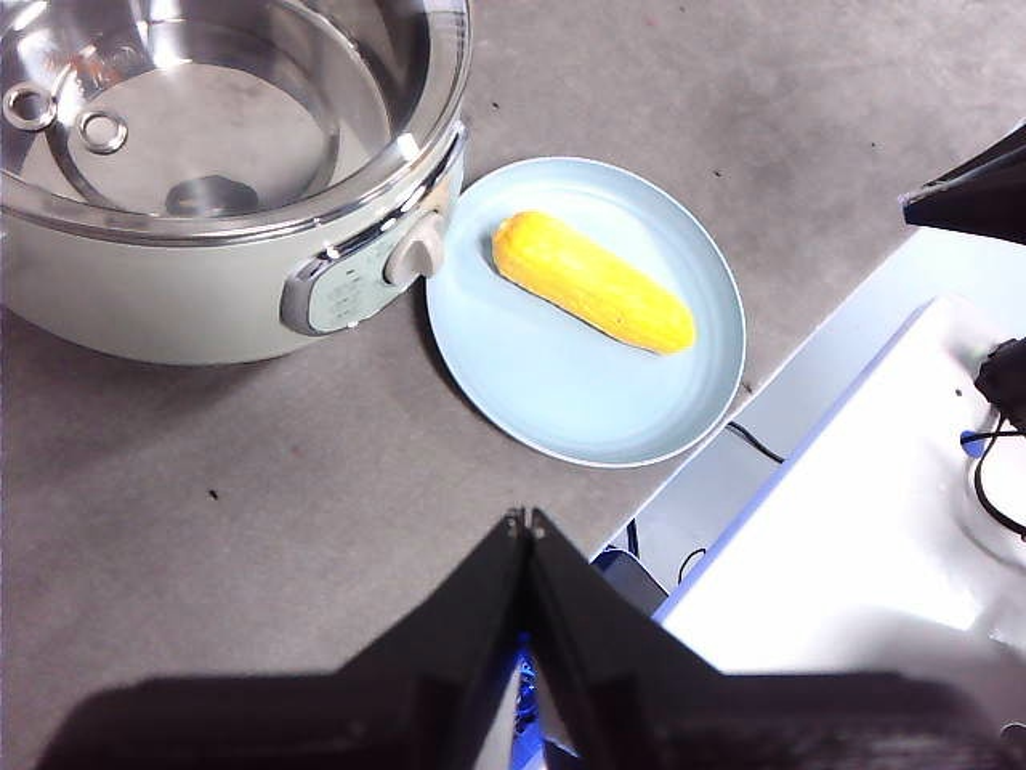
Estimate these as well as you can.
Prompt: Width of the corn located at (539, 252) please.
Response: About 0.04 m across.

